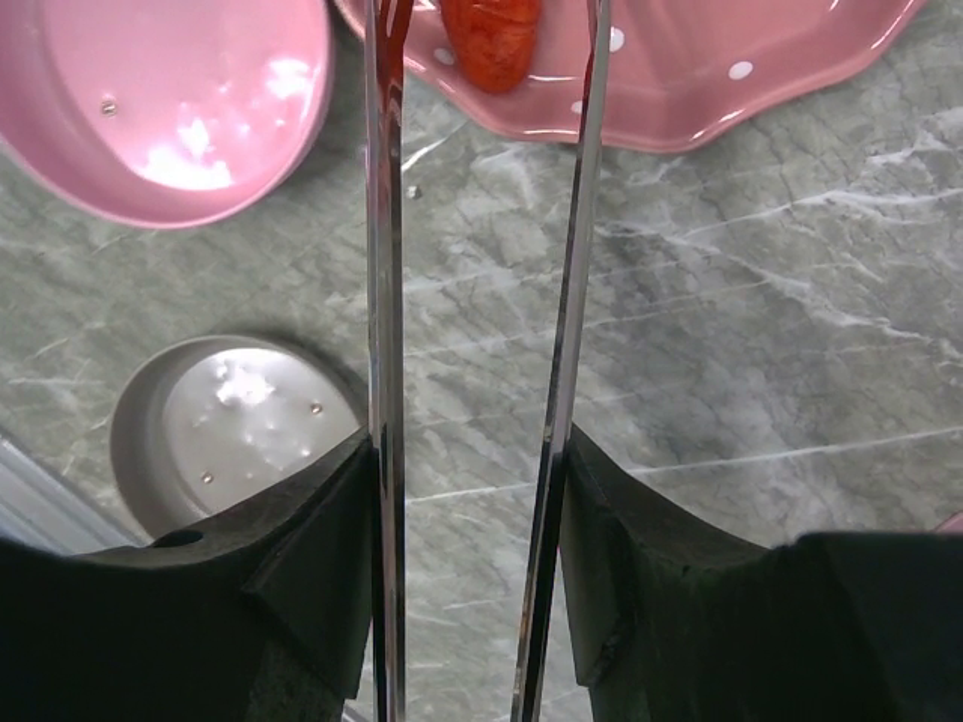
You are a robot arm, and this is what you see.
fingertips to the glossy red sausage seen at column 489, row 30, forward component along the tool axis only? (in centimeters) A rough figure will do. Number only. 9
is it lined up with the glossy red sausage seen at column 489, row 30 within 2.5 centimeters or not no
